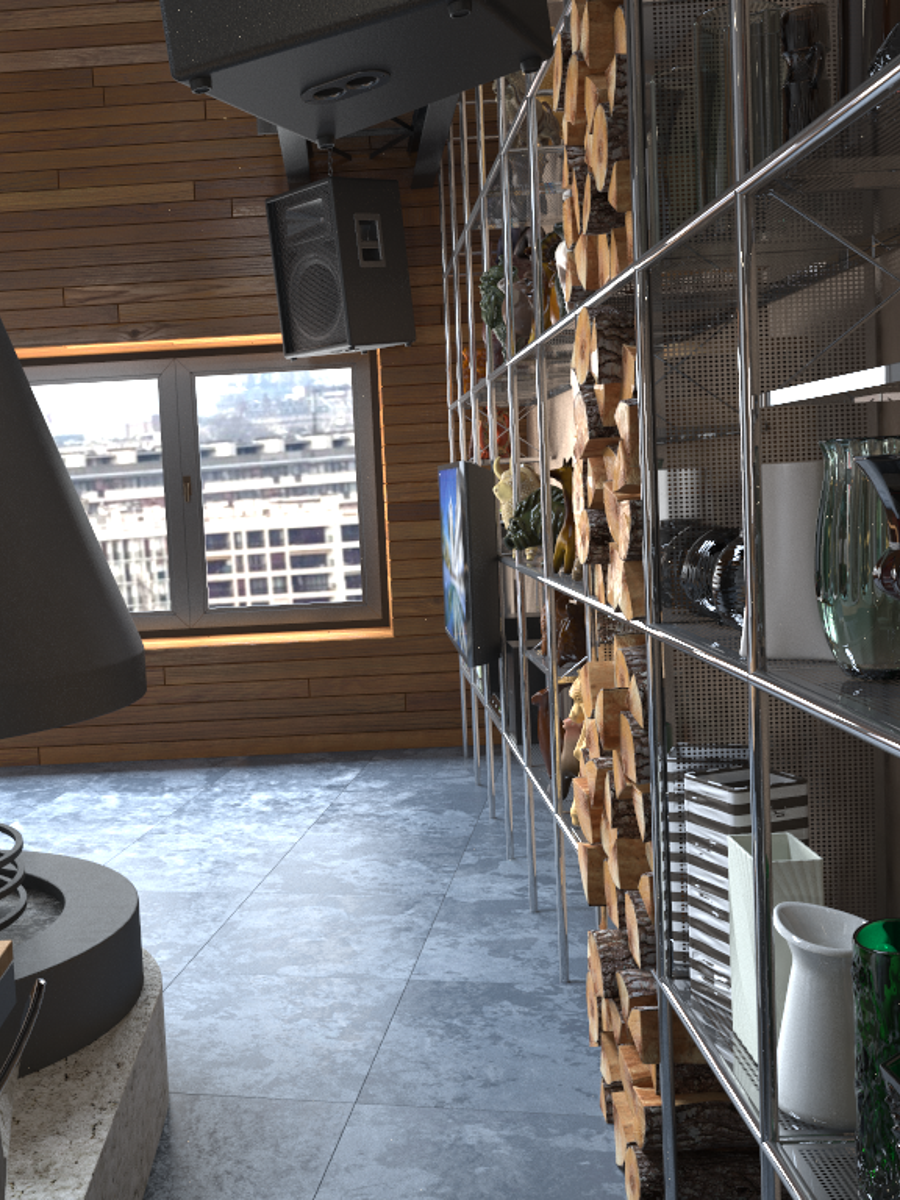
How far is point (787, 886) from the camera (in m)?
1.888
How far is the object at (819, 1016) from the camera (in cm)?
174.2
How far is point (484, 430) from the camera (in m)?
5.850
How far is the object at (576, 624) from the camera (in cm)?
374.4
